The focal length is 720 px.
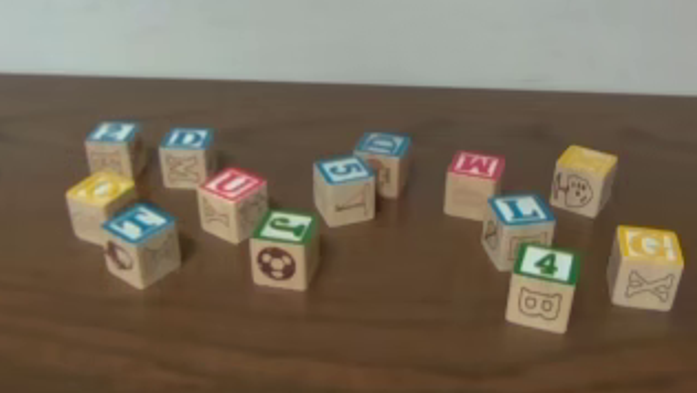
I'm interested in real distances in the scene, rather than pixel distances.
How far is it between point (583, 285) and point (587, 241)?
0.149 ft

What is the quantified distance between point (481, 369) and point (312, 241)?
0.109 m

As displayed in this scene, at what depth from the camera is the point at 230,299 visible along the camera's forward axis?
379 mm

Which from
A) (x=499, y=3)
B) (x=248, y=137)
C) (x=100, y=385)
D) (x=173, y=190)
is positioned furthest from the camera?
(x=499, y=3)

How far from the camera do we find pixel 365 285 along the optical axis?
38.8cm

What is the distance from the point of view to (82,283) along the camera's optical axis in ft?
1.277

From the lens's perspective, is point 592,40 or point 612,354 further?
point 592,40

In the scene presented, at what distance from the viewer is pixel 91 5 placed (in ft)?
2.003

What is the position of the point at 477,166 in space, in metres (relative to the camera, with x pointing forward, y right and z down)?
(0.440, 0.079, -0.018)

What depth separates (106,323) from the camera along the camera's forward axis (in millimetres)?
363

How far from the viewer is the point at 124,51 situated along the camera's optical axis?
2.066ft

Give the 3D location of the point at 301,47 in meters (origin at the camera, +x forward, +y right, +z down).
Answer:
(0.618, -0.041, -0.129)

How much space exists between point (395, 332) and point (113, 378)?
0.447 ft

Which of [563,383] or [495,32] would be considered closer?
[563,383]

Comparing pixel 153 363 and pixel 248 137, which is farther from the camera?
pixel 248 137

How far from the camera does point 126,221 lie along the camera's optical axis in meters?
0.383

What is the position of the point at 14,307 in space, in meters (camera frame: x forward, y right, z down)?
(0.373, -0.176, 0.058)

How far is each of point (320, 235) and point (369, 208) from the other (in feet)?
0.112

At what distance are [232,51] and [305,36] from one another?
66mm

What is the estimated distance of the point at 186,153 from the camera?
1.501ft

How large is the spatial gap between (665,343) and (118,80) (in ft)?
1.596

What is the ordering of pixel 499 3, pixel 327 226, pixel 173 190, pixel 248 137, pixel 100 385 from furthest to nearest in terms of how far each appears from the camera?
1. pixel 499 3
2. pixel 248 137
3. pixel 173 190
4. pixel 327 226
5. pixel 100 385

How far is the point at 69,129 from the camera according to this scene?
552mm
